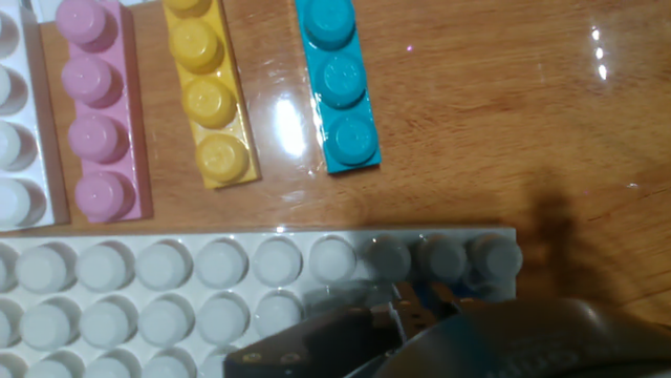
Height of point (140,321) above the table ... 1.4 inches.
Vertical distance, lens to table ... 11.9 inches.
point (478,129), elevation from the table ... 0.0 inches.
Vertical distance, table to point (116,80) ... 1.0 inches.
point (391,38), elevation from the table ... 0.0 inches.
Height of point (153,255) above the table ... 1.5 inches.
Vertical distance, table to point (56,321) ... 1.4 inches.
